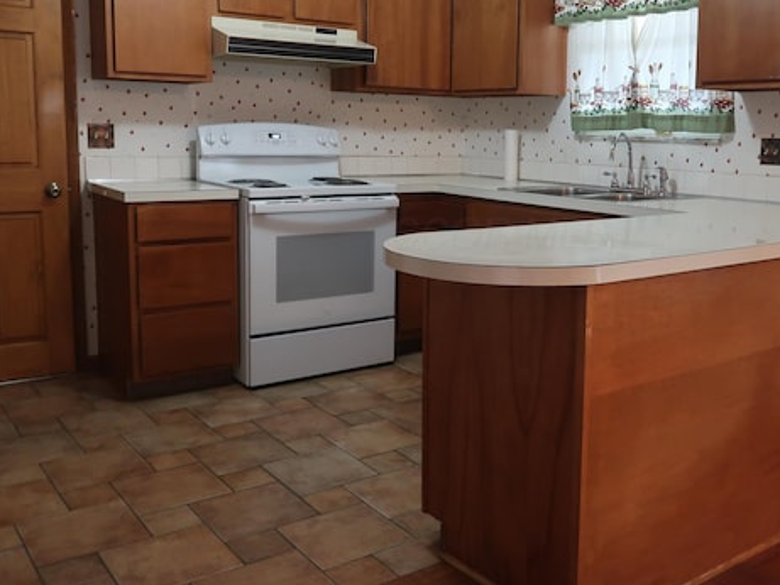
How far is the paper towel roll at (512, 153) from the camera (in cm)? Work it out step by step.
Edge pixels: (511, 129), (511, 183)
Real size ≈ 30.0 cm
Size in the image = 183 - 129 = 54 px
Focal length ≈ 850 px
Distance from the camera = focal length * real size / size in the image = 850 * 30.0 / 54 = 472.2 cm
